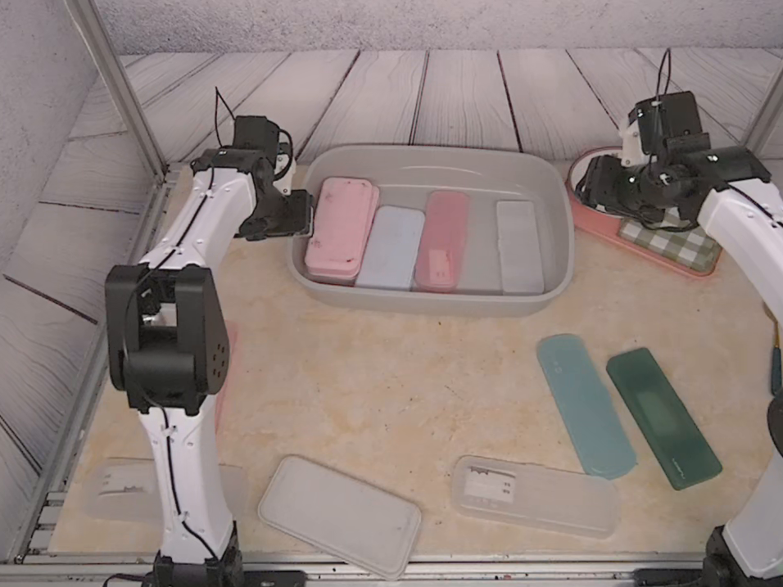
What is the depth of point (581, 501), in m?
0.81
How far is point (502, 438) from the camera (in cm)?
87.7
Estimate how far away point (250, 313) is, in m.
1.03
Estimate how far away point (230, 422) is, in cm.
90.3
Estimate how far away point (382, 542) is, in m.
0.77
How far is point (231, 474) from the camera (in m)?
0.85
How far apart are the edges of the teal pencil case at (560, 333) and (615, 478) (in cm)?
21.9
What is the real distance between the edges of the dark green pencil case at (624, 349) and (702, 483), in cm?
20.3
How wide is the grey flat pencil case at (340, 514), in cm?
8.6
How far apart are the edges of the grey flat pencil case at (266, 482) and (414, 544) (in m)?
0.21
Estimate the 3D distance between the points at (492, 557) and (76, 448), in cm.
60.7
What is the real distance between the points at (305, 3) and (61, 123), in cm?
42.4
